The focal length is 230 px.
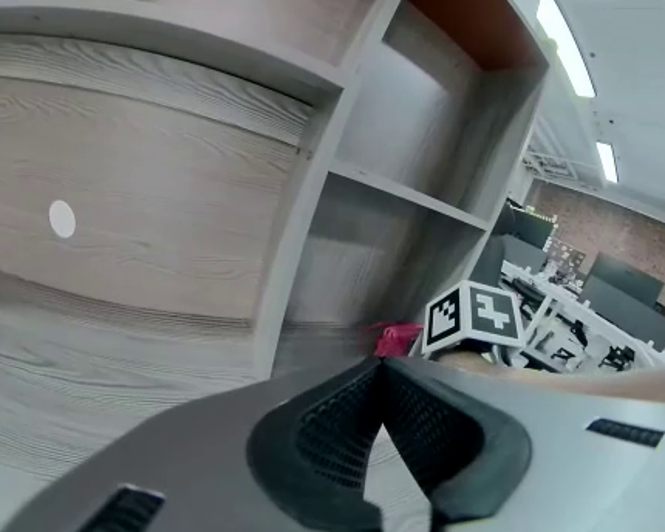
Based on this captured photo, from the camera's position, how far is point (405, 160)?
0.33 metres

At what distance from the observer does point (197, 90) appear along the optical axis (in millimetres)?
208

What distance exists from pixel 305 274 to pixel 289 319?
9.2 cm

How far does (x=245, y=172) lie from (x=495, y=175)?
34.5cm

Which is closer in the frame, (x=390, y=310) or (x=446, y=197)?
(x=446, y=197)

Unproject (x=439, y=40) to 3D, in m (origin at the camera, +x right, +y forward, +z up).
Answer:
(0.147, 0.239, 0.349)

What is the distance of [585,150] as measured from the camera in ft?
6.58

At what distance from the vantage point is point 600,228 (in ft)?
8.36

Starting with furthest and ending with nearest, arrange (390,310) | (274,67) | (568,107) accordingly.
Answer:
(568,107) > (390,310) > (274,67)

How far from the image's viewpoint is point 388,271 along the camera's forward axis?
0.43 metres

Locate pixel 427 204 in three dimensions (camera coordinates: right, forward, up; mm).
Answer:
(99, 226, 65)

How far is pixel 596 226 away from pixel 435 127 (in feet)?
17.40

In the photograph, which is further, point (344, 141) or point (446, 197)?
point (446, 197)

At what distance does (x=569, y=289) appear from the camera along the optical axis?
5.599ft

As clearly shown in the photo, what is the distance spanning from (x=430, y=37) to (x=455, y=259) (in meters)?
0.35

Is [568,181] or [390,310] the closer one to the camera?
[390,310]

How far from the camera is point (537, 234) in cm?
168.5

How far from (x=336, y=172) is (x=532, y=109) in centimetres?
30.9

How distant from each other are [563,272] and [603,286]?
49.0 centimetres

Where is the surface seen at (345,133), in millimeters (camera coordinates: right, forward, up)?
(12, 287, 178)

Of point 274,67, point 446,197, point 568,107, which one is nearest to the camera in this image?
point 274,67

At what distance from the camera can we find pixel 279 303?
0.23 m

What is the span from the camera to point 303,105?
0.24 meters
